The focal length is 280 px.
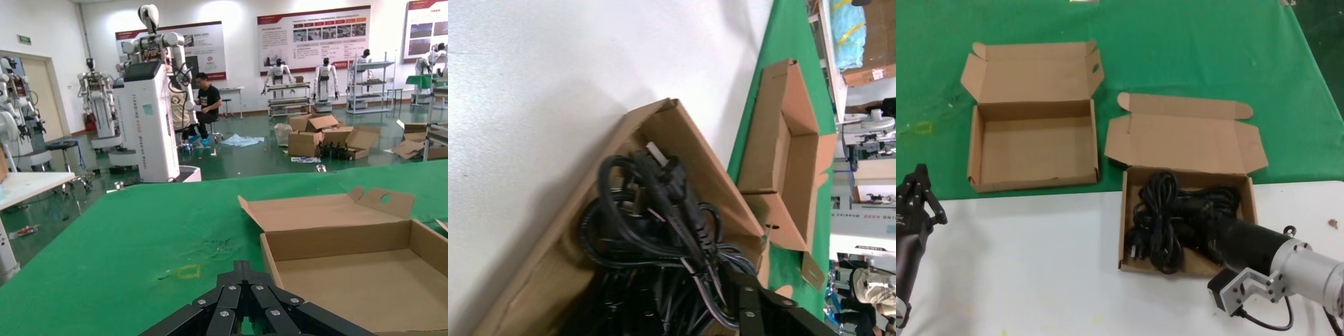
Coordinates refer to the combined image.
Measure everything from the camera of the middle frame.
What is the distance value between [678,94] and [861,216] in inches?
90.91

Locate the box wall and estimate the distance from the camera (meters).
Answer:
(687, 139), 0.191 meters

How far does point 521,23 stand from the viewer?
16.5 cm

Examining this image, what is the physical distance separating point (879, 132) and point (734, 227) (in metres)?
4.80

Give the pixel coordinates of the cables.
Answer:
[651, 203]

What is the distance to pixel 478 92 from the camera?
145mm

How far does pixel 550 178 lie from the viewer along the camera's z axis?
0.17 metres

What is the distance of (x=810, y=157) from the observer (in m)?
0.51

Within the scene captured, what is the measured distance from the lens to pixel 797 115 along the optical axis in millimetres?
511

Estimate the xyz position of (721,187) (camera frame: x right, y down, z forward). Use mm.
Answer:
(41, 16, 235)

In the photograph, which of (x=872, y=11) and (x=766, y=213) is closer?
(x=766, y=213)

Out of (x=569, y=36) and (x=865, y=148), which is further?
(x=865, y=148)

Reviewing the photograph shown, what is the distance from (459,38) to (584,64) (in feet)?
0.24

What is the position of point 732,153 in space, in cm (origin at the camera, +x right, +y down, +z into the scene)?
(7.7, -2.2, 36.5)

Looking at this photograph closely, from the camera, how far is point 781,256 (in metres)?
0.48

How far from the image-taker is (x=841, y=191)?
18.075 ft

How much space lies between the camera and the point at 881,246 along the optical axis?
6.297 ft

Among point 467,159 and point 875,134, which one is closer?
point 467,159

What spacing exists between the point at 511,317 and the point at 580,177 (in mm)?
89
